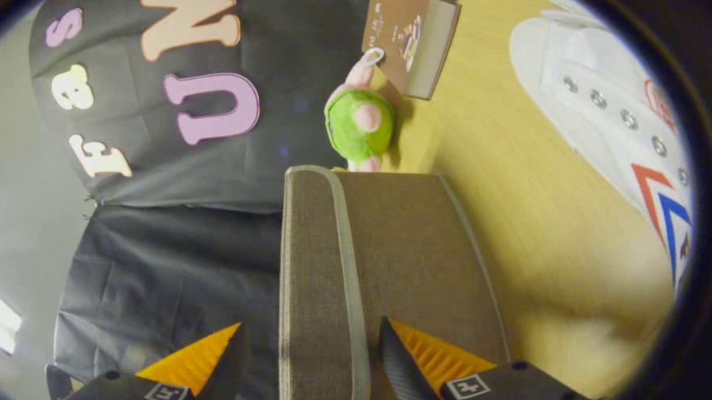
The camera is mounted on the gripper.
**Question:** what is distance of the point at 486,136 to the camera
(1) 225 millimetres
(2) 111 millimetres
**Answer:** (1)

**Question:** What's the distance to the point at 427,131 from the camera position?
(1) 145 millimetres
(2) 220 millimetres
(3) 333 millimetres
(4) 505 millimetres
**Answer:** (3)

**Question:** Along the viewing direction, how far away is the point at 212,324?
(1) 707 millimetres
(2) 1308 millimetres
**Answer:** (1)

